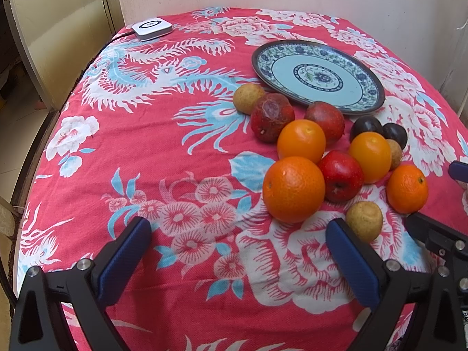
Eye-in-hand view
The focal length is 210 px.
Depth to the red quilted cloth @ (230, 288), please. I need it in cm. It's roughly 9 cm from the lens.
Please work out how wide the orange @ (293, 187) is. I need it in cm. The orange @ (293, 187): about 3 cm.
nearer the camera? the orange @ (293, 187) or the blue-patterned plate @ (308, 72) The closer one is the orange.
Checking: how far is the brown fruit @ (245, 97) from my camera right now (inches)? Roughly 6 in from the viewpoint.
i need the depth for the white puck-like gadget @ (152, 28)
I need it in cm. It's 28 cm away.
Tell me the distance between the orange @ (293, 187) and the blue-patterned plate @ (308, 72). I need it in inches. Roughly 7 in.
